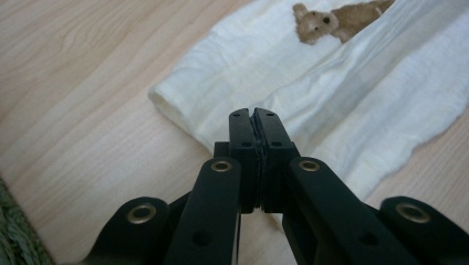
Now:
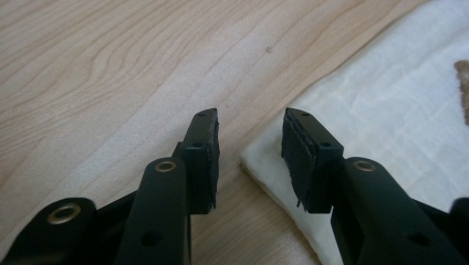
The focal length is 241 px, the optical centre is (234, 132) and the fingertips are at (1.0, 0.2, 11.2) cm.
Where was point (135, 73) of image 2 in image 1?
[94, 44]
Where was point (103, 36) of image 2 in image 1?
[71, 22]
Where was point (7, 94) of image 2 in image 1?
[3, 63]
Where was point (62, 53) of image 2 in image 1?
[42, 35]
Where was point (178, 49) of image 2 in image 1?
[125, 26]
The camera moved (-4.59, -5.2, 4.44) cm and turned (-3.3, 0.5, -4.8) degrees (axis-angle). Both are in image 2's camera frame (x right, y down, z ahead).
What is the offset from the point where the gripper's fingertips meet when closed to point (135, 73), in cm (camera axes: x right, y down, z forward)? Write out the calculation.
Match in image 1: (94, 44)
Lens distortion: small
With the camera's turn undone = (94, 44) rotated by (3.3, -0.5, 4.8) degrees = (96, 15)
Disparity in y = 15 − 73 = -58 px
Pixels from centre = 15 − 132 = -117 px
Depth = (focal length × move down − pixels from centre × move ahead) ÷ disparity = (241 × (-5.2) − (-117) × 4.44) ÷ (-58) = (-1253.2 − (-519.48)) ÷ (-58) = -733.72 ÷ (-58) = 12.7 cm
Right of the camera = (x − centre x) × depth ÷ focal length = (135 − 234) × 12.7 ÷ 241 = -5.2 cm
Down from the camera = (y − centre y) × depth ÷ focal length = (73 − 132) × 12.7 ÷ 241 = -3.1 cm
From the fingertips = (right, down, depth) − fingertips = (-5.2, -3.1, 12.7) − (1.0, 0.2, 11.2) = (-6.2, -3.3, 1.5) cm
Between the fingers? no
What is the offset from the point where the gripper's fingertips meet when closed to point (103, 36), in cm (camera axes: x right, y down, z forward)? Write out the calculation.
Match in image 1: (71, 22)
Lens distortion: small
With the camera's turn undone = (71, 22) rotated by (3.3, -0.5, 4.8) degrees = (74, -10)
Disparity in y = -10 − 36 = -46 px
Pixels from centre = -10 − 132 = -142 px
Depth = (focal length × move down − pixels from centre × move ahead) ÷ disparity = (241 × (-5.2) − (-142) × 4.44) ÷ (-46) = (-1253.2 − (-630.48)) ÷ (-46) = -622.72 ÷ (-46) = 13.5 cm
Right of the camera = (x − centre x) × depth ÷ focal length = (103 − 234) × 13.5 ÷ 241 = -7.3 cm
Down from the camera = (y − centre y) × depth ÷ focal length = (36 − 132) × 13.5 ÷ 241 = -5.4 cm
From the fingertips = (right, down, depth) − fingertips = (-7.3, -5.4, 13.5) − (1.0, 0.2, 11.2) = (-8.3, -5.6, 2.3) cm
Between the fingers? no
